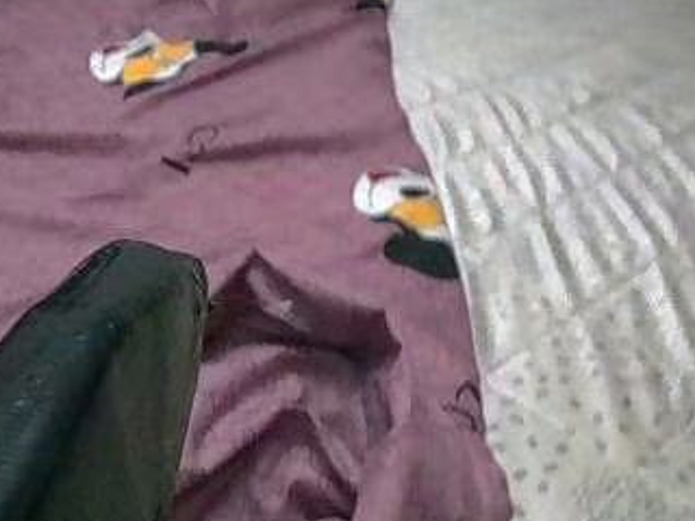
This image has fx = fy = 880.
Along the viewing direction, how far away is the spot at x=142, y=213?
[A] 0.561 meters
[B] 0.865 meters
A
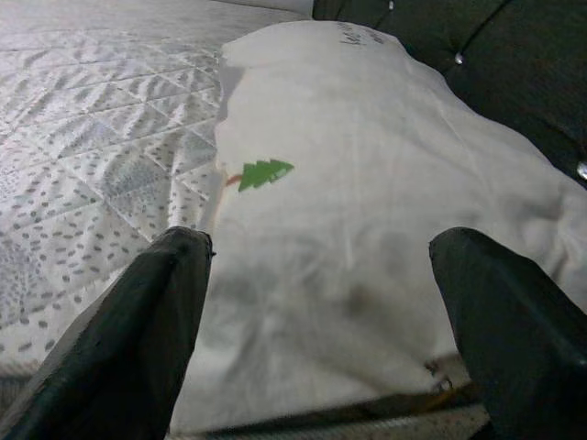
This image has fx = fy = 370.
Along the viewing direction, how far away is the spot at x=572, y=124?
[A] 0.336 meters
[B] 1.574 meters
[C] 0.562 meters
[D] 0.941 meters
A
